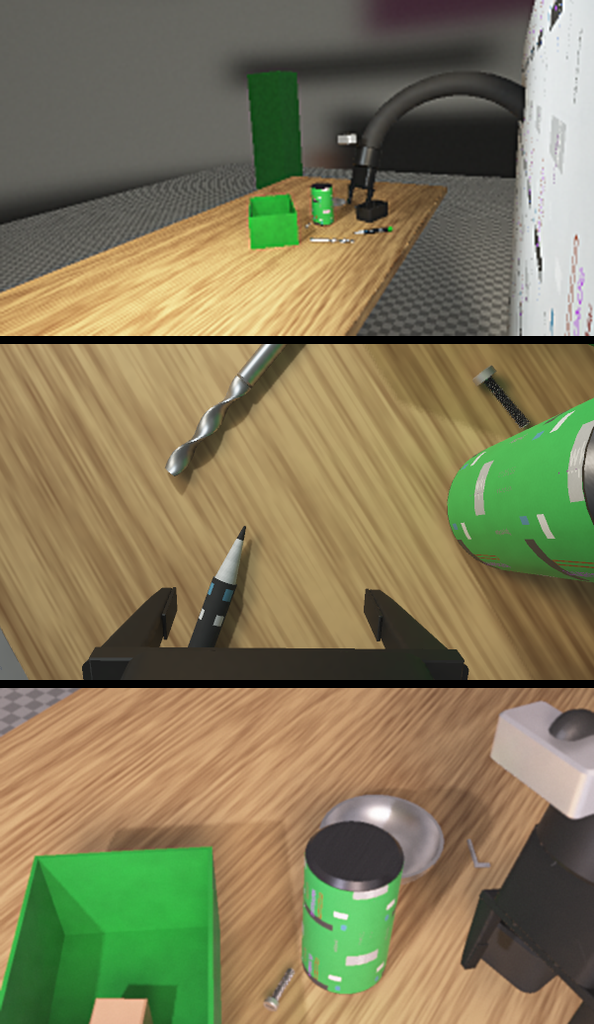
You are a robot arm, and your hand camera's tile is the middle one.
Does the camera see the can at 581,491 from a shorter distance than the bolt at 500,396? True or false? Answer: true
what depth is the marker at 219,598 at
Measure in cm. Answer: About 23.6 cm.
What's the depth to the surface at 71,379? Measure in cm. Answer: 25.6 cm or so.
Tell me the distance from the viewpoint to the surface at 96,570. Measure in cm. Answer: It's about 25.0 cm away.
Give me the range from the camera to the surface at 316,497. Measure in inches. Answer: That's 10.0 in.
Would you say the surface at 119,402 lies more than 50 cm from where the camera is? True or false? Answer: false
